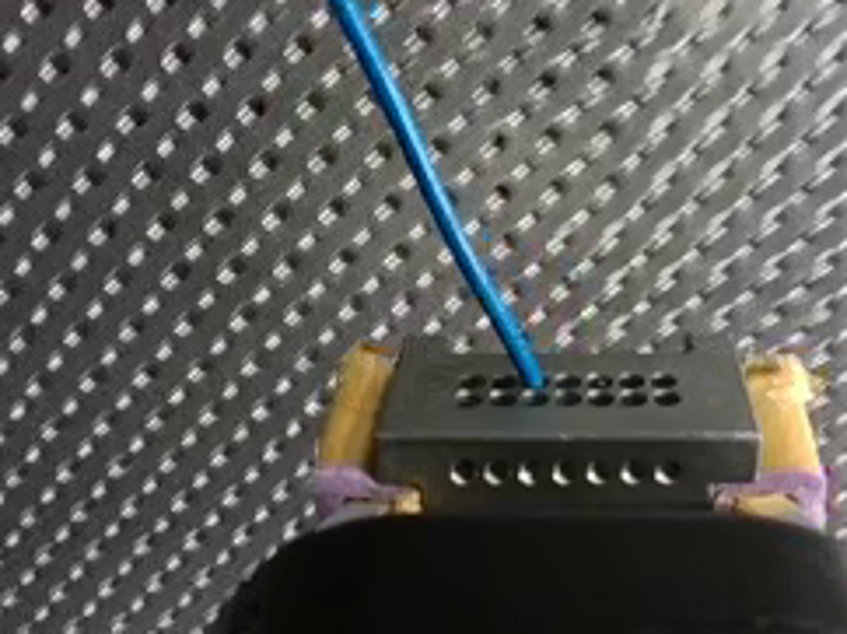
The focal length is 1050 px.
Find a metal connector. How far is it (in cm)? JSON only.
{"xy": [565, 422], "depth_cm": 11.4}
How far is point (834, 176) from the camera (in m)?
0.383
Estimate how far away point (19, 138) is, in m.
0.358
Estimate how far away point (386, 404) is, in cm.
11.8
